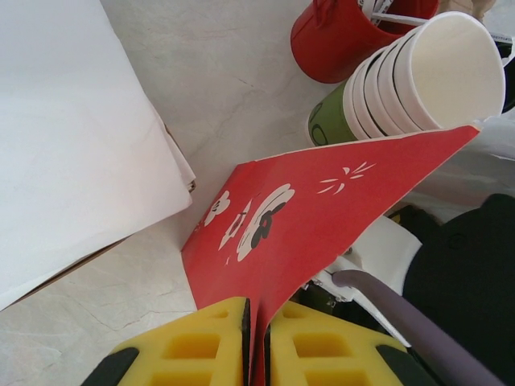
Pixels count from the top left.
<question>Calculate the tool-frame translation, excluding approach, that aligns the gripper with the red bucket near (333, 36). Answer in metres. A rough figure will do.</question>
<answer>0.08 m right, 0.08 m up.</answer>
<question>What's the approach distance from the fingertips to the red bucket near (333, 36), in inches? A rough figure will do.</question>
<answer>10 in.</answer>
